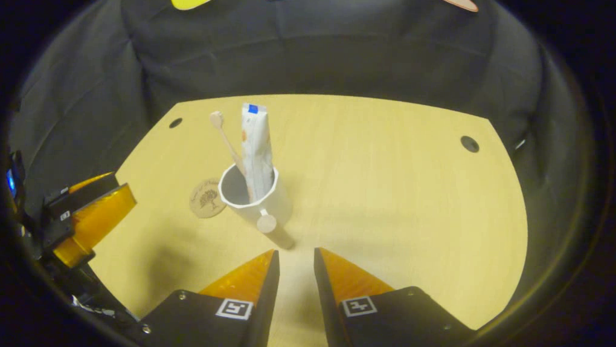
### camera to the cup @ column 256, row 197 distance pls
Roughly 23.0 cm

### Which of the surface at column 330, row 214 and the surface at column 142, row 147 is the camera farther from?
The surface at column 142, row 147

### Okay, the surface at column 415, row 169 versus the surface at column 372, row 74: which one's closer to the camera?
The surface at column 415, row 169

### Tell which is farther away: the surface at column 402, row 49 or the surface at column 151, row 243.
The surface at column 402, row 49

### Tell me the distance from the viewpoint to the surface at column 206, row 220.
Roughly 30.9 cm

